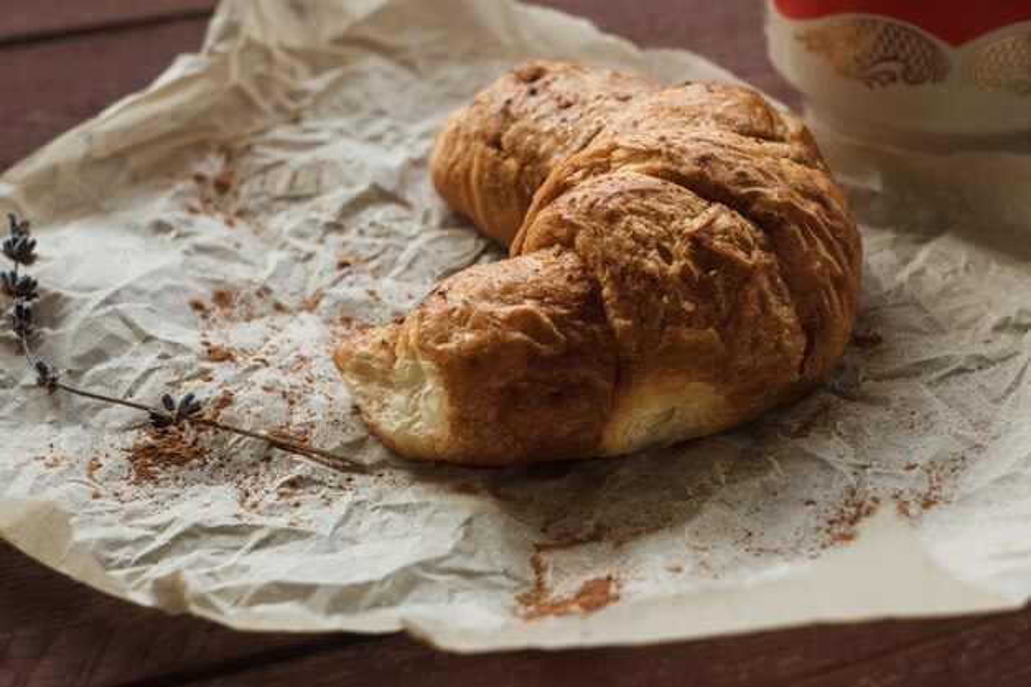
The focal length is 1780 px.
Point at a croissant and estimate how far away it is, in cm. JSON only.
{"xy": [615, 275], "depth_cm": 41.8}
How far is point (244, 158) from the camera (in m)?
0.56
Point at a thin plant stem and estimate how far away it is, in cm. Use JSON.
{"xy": [214, 425], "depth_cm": 44.3}
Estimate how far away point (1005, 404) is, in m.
0.44
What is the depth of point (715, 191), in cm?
43.2
